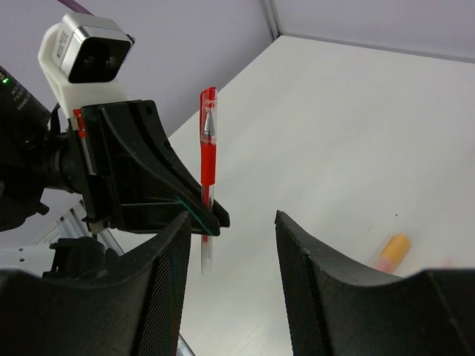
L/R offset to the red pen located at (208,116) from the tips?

1.5cm to the left.

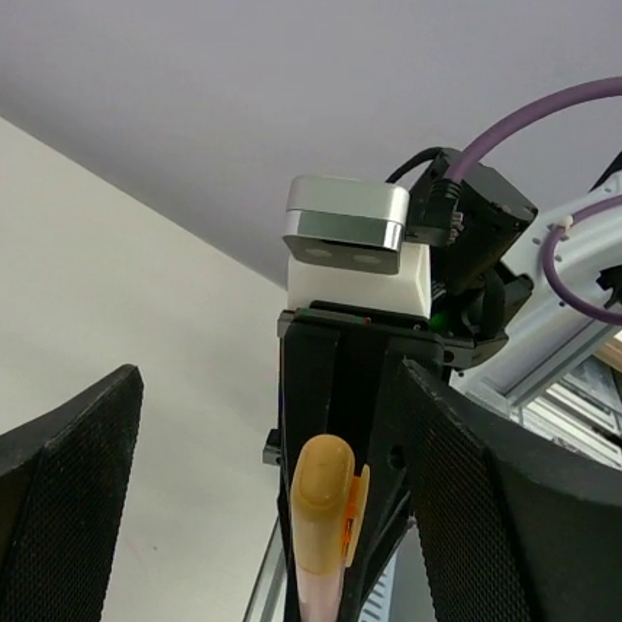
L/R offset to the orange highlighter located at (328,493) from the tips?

1.6cm to the right.

